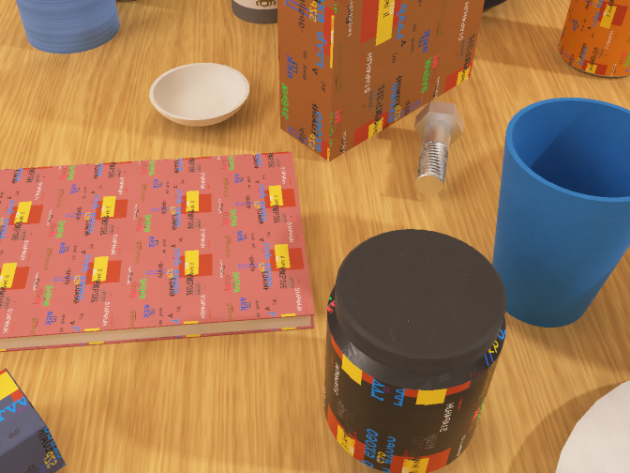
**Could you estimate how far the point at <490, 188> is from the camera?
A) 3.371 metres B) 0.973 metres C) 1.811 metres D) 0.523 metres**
D

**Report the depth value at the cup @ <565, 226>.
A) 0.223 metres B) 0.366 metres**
B

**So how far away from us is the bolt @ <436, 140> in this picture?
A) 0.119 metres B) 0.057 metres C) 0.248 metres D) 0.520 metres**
D

